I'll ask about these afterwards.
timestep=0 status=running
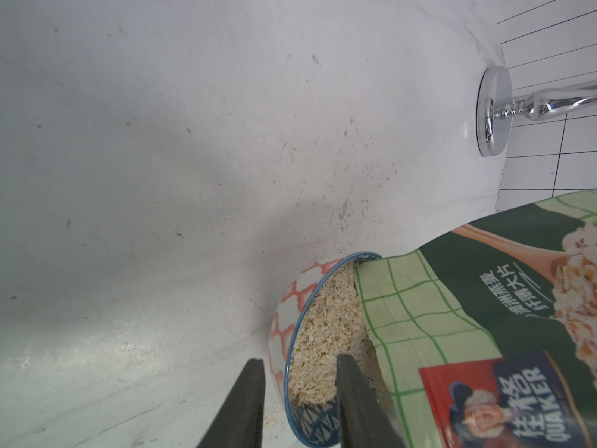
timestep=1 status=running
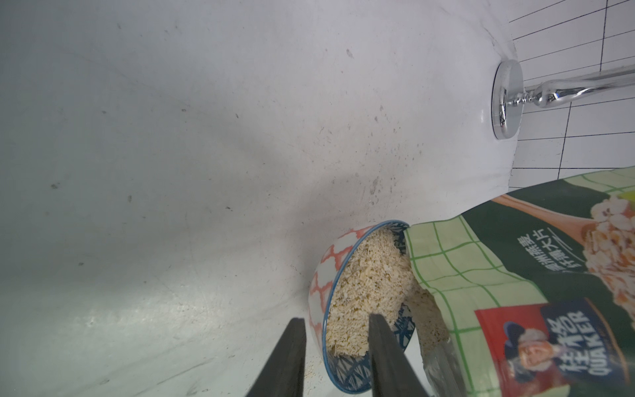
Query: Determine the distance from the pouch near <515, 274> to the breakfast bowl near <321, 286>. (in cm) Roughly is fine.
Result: about 12 centimeters
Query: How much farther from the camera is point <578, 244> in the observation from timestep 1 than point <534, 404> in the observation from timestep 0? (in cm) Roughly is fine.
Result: 3 centimeters
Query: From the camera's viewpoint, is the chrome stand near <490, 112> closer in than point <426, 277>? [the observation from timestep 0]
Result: nope
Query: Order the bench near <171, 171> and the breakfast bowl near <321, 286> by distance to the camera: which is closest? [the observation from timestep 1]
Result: the bench
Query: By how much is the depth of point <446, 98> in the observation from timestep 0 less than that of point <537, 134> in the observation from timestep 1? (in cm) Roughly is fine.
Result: 25 centimeters
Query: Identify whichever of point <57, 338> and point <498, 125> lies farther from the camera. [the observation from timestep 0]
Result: point <498, 125>
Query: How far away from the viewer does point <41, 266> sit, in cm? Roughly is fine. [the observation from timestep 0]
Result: about 10 centimeters
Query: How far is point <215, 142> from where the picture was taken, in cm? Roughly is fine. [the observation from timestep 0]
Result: about 15 centimeters
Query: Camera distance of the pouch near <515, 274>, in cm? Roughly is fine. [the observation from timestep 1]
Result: about 13 centimeters
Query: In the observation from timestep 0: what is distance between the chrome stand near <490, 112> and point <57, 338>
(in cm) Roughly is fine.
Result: about 59 centimeters
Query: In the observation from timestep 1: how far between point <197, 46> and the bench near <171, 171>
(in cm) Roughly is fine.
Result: about 6 centimeters
